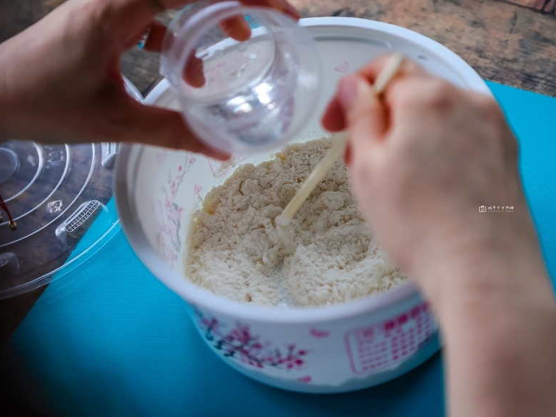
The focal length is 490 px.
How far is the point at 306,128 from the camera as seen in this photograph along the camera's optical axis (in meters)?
0.73

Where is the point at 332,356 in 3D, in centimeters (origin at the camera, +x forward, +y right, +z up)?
(46, 5, -14)

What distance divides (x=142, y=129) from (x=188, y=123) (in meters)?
0.05

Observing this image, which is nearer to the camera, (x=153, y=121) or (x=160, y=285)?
(x=153, y=121)

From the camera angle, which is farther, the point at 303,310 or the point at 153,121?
the point at 153,121

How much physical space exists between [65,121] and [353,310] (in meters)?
0.33

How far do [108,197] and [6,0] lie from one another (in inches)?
22.4

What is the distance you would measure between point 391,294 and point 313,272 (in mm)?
210

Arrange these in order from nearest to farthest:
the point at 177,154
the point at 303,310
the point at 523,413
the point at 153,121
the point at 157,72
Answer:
the point at 523,413 < the point at 303,310 < the point at 153,121 < the point at 177,154 < the point at 157,72

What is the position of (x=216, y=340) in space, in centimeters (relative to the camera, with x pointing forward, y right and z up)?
(52, -7, -14)

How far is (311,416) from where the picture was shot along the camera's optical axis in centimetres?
56

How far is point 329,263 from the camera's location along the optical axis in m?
0.60

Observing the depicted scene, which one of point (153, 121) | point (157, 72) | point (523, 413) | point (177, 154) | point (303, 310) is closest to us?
point (523, 413)

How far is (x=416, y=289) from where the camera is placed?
0.38 metres

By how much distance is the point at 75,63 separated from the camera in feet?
1.51

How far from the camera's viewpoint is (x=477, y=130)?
35 cm

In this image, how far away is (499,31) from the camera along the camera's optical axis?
0.82 m

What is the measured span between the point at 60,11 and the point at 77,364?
42 centimetres

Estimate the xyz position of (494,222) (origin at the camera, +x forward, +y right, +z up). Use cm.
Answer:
(33, 15, -1)

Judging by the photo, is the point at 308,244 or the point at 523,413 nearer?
the point at 523,413

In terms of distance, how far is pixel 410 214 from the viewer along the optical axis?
12.7 inches

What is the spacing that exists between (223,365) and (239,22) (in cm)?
41

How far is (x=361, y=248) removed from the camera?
2.03ft
